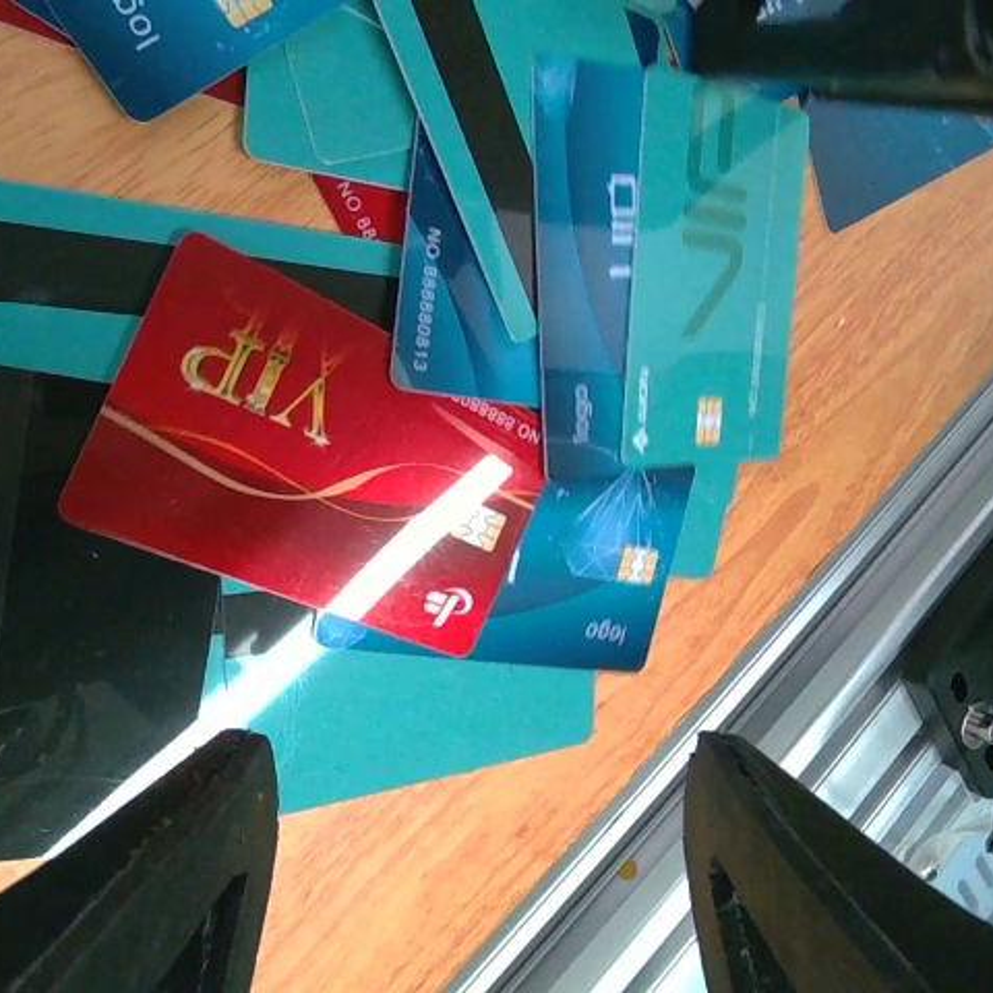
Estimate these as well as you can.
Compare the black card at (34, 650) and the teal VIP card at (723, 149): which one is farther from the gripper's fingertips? the teal VIP card
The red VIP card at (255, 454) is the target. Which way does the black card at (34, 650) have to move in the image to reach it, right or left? right
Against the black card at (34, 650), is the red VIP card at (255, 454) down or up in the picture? up
